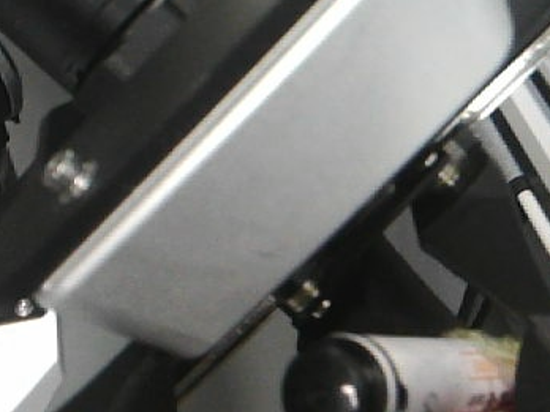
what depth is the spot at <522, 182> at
The depth is 49.2 cm.
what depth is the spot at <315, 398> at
The depth is 9.5 cm.
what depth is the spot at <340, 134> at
The depth is 9.6 cm.
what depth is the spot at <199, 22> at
The depth is 10.1 cm.
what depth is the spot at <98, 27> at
The depth is 13.0 cm.
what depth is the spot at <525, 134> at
The depth is 45.6 cm.
